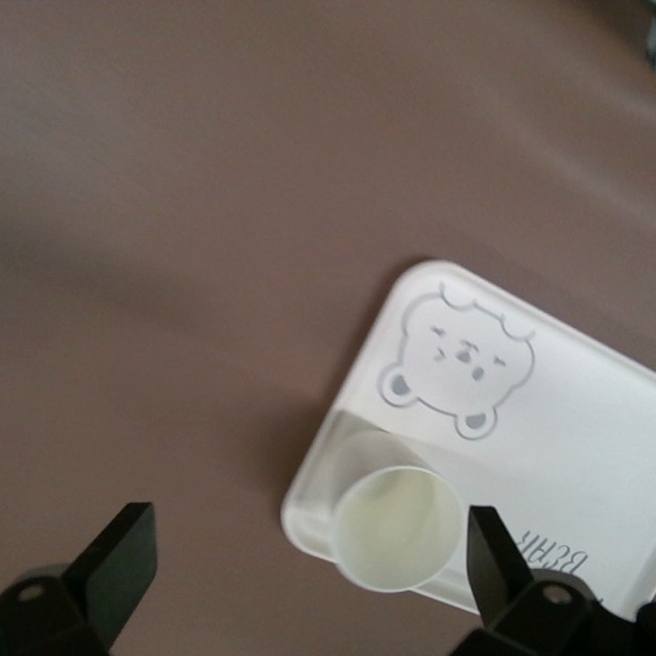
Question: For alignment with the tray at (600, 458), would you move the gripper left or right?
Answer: right

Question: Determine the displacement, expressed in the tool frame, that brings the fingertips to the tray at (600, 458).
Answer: Right 0.201 m; down 0.051 m; forward 0.226 m.

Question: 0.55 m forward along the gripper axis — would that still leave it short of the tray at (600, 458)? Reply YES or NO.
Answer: NO.

